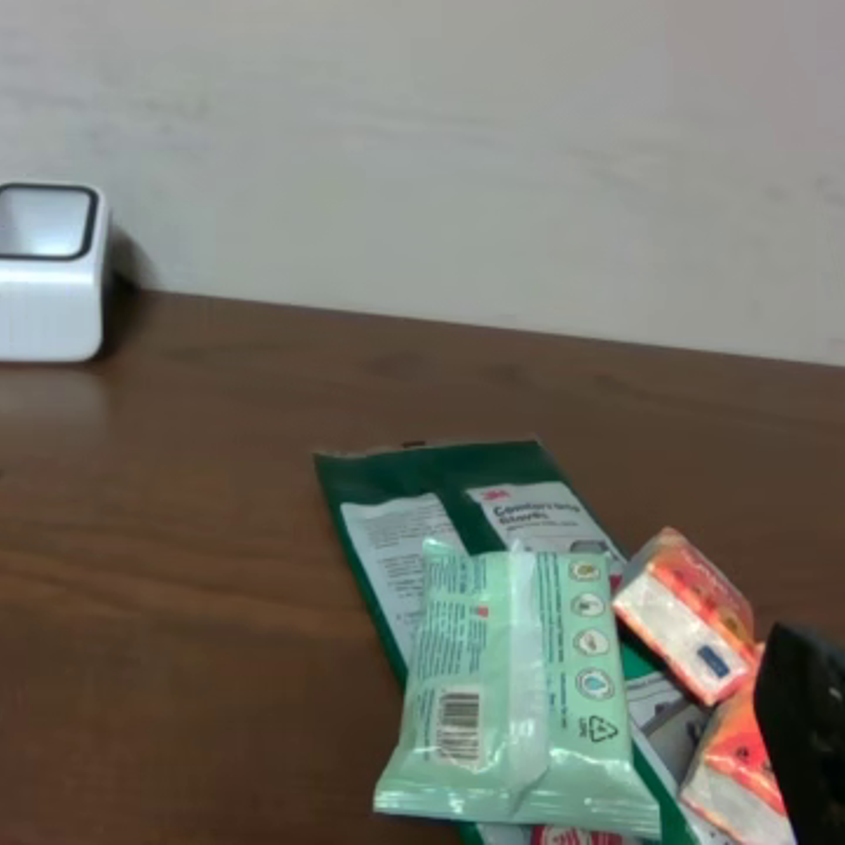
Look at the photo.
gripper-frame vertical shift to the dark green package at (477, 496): down by 5 in
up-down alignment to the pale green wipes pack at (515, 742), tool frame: down by 5 in
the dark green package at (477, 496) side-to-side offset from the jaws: right by 2 in
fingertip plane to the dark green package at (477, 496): 11 in
